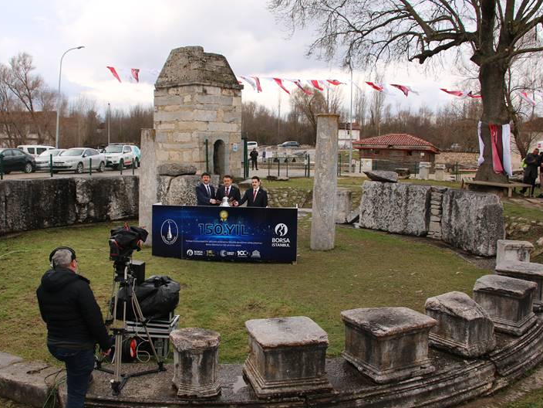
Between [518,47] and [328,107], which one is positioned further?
[328,107]

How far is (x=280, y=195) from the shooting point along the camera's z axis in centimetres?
1716

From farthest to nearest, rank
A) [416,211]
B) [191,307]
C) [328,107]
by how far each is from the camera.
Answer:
[328,107], [416,211], [191,307]

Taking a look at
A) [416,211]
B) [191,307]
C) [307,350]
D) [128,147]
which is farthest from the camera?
[128,147]

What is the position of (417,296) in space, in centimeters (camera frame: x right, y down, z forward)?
(212, 134, 757)

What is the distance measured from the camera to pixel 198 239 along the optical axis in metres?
9.63

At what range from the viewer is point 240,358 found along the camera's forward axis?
5127 millimetres

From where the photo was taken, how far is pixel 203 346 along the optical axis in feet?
13.2

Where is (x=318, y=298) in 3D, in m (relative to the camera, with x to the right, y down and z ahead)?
(0.67, 1.35, 7.33)

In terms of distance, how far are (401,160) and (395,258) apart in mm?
31927

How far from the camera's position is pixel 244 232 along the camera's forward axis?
9548 mm

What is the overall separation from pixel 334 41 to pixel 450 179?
465 inches

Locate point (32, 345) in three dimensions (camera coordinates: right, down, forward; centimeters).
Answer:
(-253, 150, 527)

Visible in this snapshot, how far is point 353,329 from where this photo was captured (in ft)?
15.4

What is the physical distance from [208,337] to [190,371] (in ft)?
0.99

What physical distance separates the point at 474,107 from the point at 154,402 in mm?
42163

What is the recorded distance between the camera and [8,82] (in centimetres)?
5165

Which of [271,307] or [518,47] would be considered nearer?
[271,307]

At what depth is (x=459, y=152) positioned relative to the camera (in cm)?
4970

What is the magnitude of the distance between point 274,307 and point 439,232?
21.6 ft

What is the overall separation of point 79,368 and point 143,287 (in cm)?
136

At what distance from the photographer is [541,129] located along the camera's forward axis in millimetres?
37573

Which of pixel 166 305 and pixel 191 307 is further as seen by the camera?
pixel 191 307
